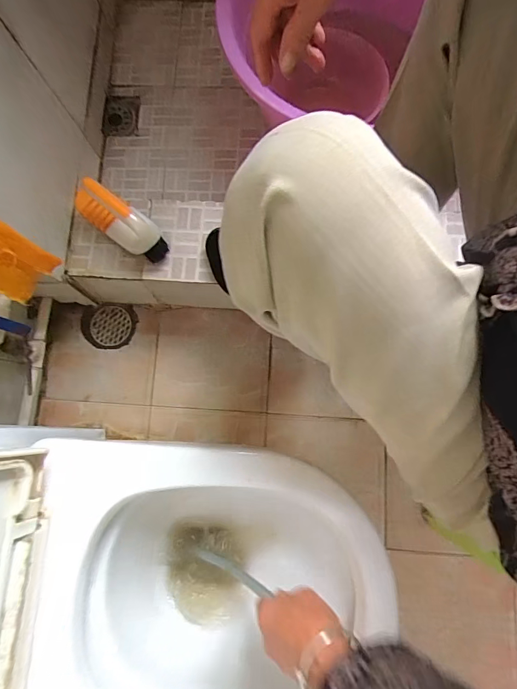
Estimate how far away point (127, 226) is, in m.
0.646
